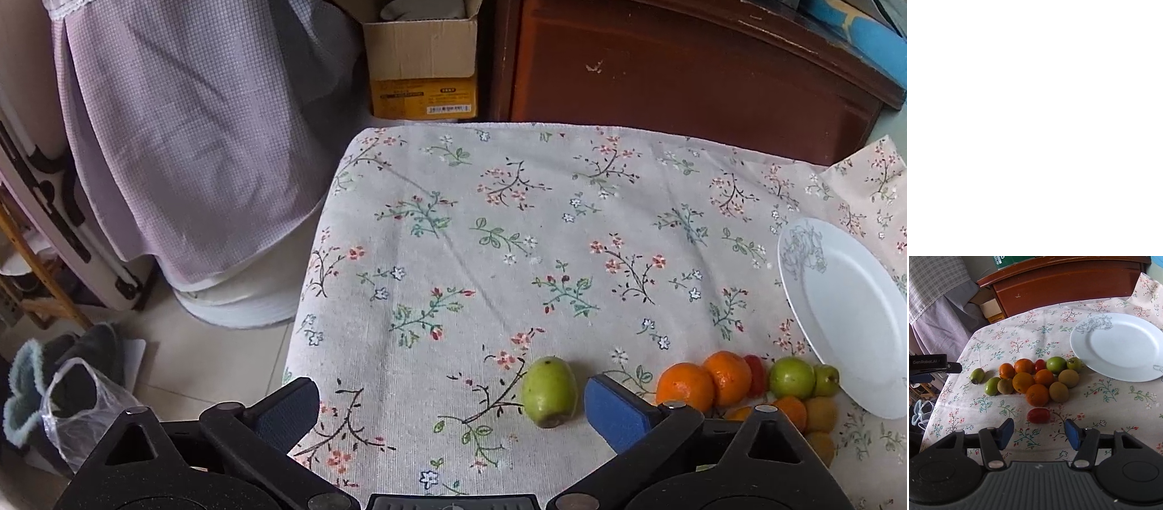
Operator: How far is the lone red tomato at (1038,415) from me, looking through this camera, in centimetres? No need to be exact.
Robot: 19 centimeters
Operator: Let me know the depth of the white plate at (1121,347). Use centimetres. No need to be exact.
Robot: 23 centimeters
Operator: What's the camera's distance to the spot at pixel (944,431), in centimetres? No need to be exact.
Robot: 24 centimeters
